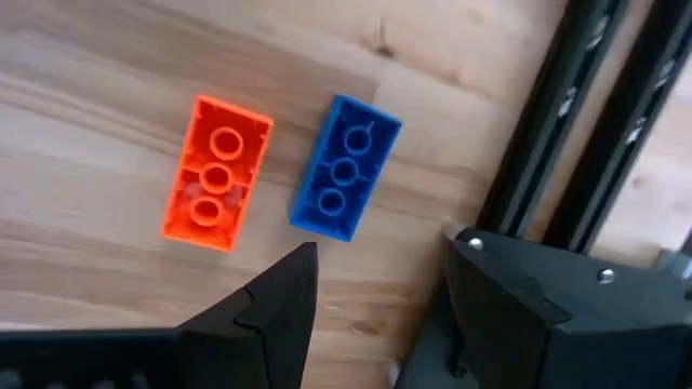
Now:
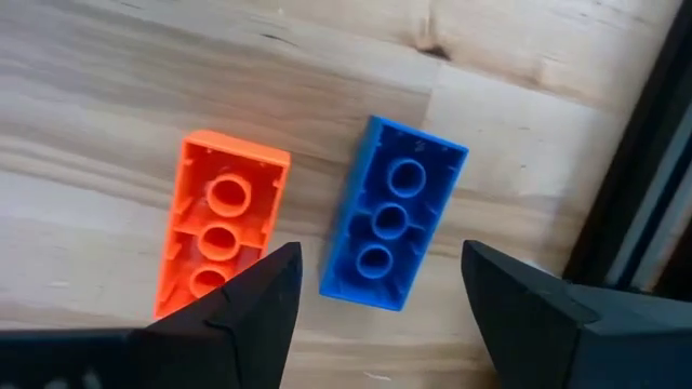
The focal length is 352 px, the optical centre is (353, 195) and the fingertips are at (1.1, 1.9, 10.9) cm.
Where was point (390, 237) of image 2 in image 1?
[343, 184]
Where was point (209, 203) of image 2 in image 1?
[211, 148]
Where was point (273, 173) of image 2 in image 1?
[261, 129]
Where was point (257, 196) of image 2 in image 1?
[248, 145]
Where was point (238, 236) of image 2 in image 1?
[231, 175]
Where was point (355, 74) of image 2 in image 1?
[323, 62]
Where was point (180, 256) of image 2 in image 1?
[185, 188]
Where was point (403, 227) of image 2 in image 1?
[354, 177]
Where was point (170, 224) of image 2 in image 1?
[180, 162]
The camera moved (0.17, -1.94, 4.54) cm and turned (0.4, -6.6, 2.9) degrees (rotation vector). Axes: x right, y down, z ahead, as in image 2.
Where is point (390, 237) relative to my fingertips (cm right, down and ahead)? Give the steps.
Match in image 1: (343, 184)
Lens distortion: small
With the camera's turn undone = (343, 184) rotated by (-0.4, 6.6, -2.9) degrees = (383, 186)
Shift in y = 186 - 237 = -51 px
Pixels from centre = 186 - 195 = -9 px
Depth = (focal length × move down - pixels from centre × move ahead) / shift = (352 × (-1.94) - (-9) × 4.54) / (-51) = (-682.88 - (-40.86)) / (-51) = -642.02 / (-51) = 12.6 cm
Right of the camera = (x - centre x) × depth / focal length = (390 - 353) × 12.6 / 352 = 1.3 cm
Down from the camera = (y - centre y) × depth / focal length = (237 - 195) × 12.6 / 352 = 1.5 cm
From the fingertips = (right, down, depth) - fingertips = (1.3, 1.5, 12.6) - (1.1, 1.9, 10.9) = (0.2, -0.4, 1.7) cm
Between the fingers? no
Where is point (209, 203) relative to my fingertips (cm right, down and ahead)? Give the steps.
Match in image 1: (211, 148)
Lens distortion: small
With the camera's turn undone = (211, 148) rotated by (-0.4, 6.6, -2.9) degrees = (254, 158)
Shift in x = 254 - 209 = 45 px
Pixels from centre = 254 - 353 = -99 px
Depth = (focal length × move right - pixels from centre × move ahead) / shift = (352 × 0.17 - (-99) × 4.54) / 45 = (59.84 - (-449.46)) / 45 = 509.3 / 45 = 11.3 cm
Right of the camera = (x - centre x) × depth / focal length = (209 - 353) × 11.3 / 352 = -4.6 cm
Down from the camera = (y - centre y) × depth / focal length = (203 - 195) × 11.3 / 352 = 0.3 cm
From the fingertips = (right, down, depth) - fingertips = (-4.6, 0.3, 11.3) - (1.1, 1.9, 10.9) = (-5.7, -1.6, 0.4) cm
Between the fingers? no
